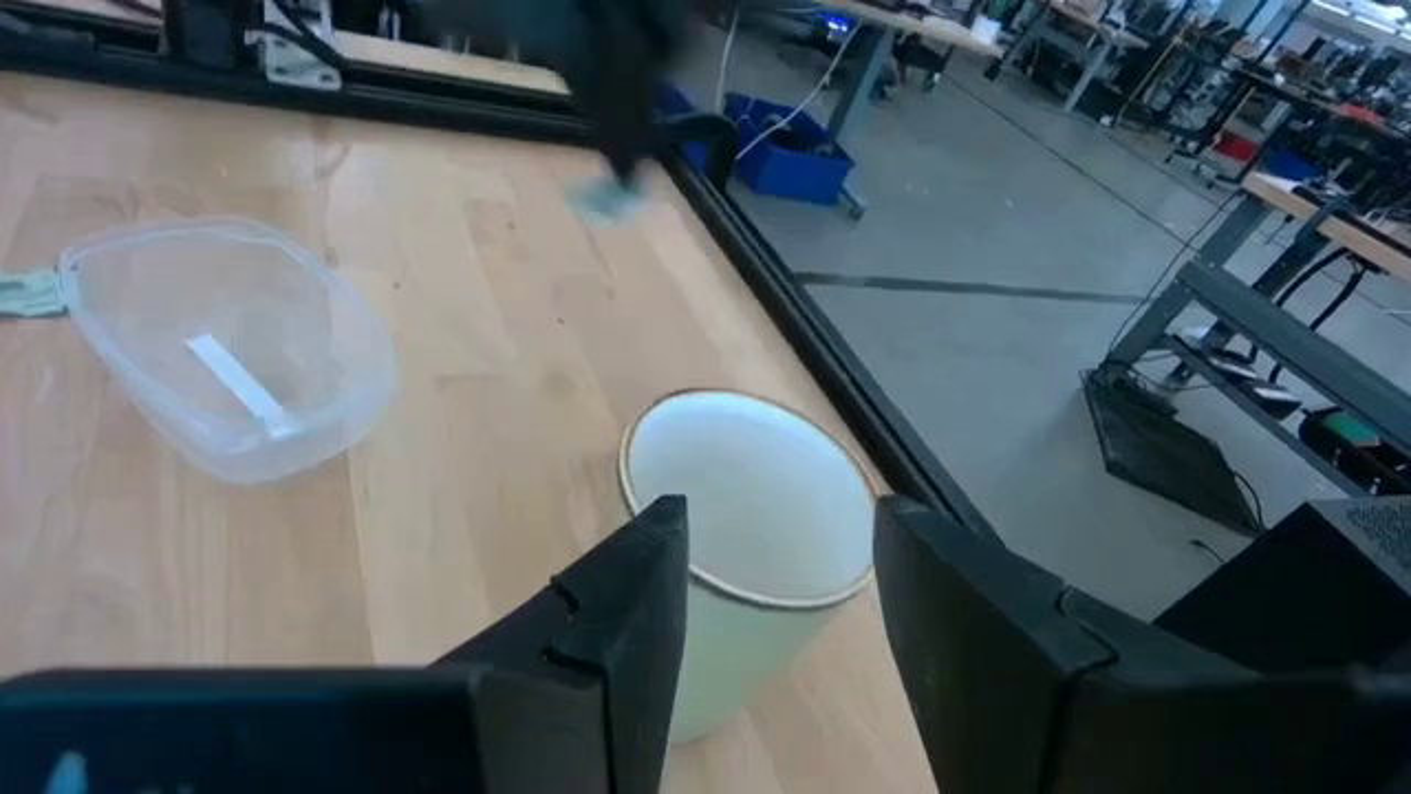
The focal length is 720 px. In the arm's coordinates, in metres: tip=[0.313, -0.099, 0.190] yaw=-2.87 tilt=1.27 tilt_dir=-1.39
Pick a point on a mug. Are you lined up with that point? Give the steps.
Mug: at (722, 448)
Where the gripper would land if it went straight down: below the picture
Gap right in the picture ≈ 0.019 m
Gap up in the picture ≈ 0.108 m
Picture right, in the arm's axes = (cos(yaw), sin(yaw)) = (cos(-2.87), sin(-2.87)) = (-0.963, -0.268)
Picture up, in the arm's axes = (-sin(yaw), cos(yaw)) = (0.268, -0.963)
Move = gap right × picture right + gap up × picture up = 0.019 × (-0.963, -0.268) + 0.108 × (0.268, -0.963) = (0.011, -0.109) m
New position = tip + move = (0.313, -0.099) + (0.011, -0.109) = (0.324, -0.208) m
Length of the move = √(0.011² + (-0.109)²) = 0.110 m
Lined up (within 0.02 m)? 0.110 ≥ 0.02, so no
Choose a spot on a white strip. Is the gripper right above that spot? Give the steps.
White strip: at (223, 365)
Where the gripper would land if it went straight down: below the picture
Gap right in the picture ≈ -0.200 m
Gap up in the picture ≈ 0.205 m
Picture right, in the arm's axes = (cos(yaw), sin(yaw)) = (cos(-2.87), sin(-2.87)) = (-0.963, -0.268)
Picture up, in the arm's axes = (-sin(yaw), cos(yaw)) = (0.268, -0.963)
Move = gap right × picture right + gap up × picture up = -0.200 × (-0.963, -0.268) + 0.205 × (0.268, -0.963) = (0.248, -0.144) m
New position = tip + move = (0.313, -0.099) + (0.248, -0.144) = (0.561, -0.243) m
Length of the move = √(0.248² + (-0.144)²) = 0.287 m
Lined up (within 0.02 m)? 0.287 ≥ 0.02, so no
